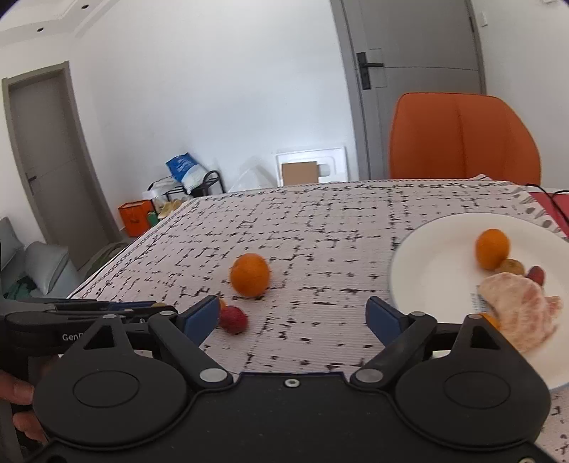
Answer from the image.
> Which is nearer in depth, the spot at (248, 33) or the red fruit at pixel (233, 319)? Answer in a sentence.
The spot at (248, 33) and the red fruit at pixel (233, 319) differ in depth, and the closer of them is the red fruit at pixel (233, 319).
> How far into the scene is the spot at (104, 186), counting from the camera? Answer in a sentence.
The estimated depth of the spot at (104, 186) from the camera is 2170 mm.
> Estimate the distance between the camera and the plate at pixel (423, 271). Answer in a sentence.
As far as I can tell, the plate at pixel (423, 271) is 207 mm from the camera.
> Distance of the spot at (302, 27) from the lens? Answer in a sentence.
The distance from the camera to the spot at (302, 27) is 1251 mm.
